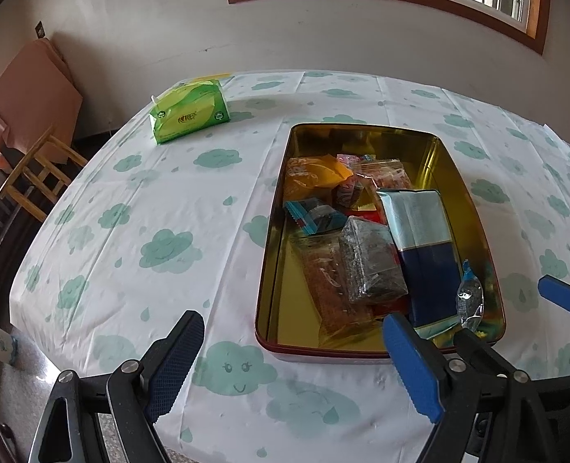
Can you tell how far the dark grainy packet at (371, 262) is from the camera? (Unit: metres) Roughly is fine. About 0.16 m
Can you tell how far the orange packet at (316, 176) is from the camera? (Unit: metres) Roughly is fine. About 0.24 m
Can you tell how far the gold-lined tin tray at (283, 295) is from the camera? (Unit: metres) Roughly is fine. About 0.20 m
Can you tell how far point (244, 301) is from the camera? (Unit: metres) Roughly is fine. About 0.21 m
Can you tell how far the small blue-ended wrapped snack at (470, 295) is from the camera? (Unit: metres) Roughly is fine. About 0.15 m
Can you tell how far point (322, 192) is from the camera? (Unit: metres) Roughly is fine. About 0.23 m
